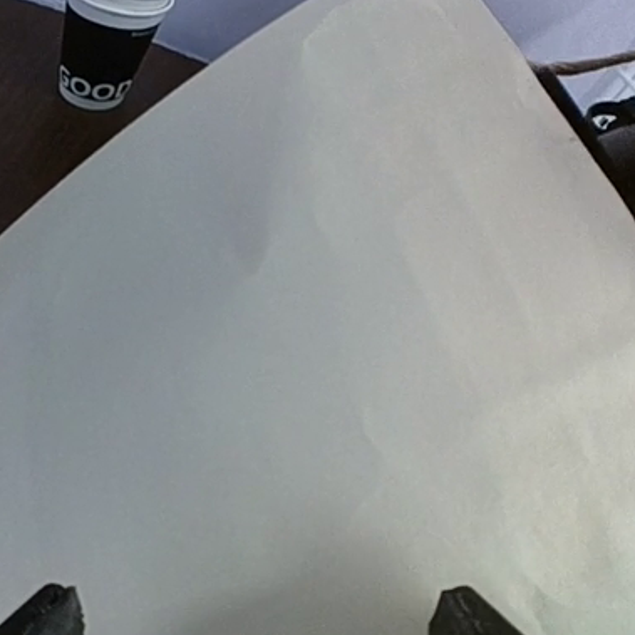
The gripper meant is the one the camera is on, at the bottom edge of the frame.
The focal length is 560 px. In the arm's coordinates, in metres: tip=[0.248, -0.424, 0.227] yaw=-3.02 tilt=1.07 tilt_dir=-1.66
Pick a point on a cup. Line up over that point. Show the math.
Cup: pixel (106, 36)
Spot straight below the gripper: (205, 631)
Gap right in the image: about -0.081 m
Gap up in the image: about 0.394 m
Image right, in the arm's axes = (cos(yaw), sin(yaw)) = (cos(-3.02), sin(-3.02)) = (-0.993, -0.121)
Image up, in the arm's axes = (-sin(yaw), cos(yaw)) = (0.121, -0.993)
Move = gap right * image right + gap up * image up = -0.081 * (-0.993, -0.121) + 0.394 * (0.121, -0.993) = (0.128, -0.381) m
Target = tip + move = (0.248, -0.424) + (0.128, -0.381) = (0.376, -0.805) m
Distance to move = sqrt(0.128^2 + (-0.381)^2) = 0.402 m
Lined up already (within 0.02 m)? 0.402 >= 0.02, so no
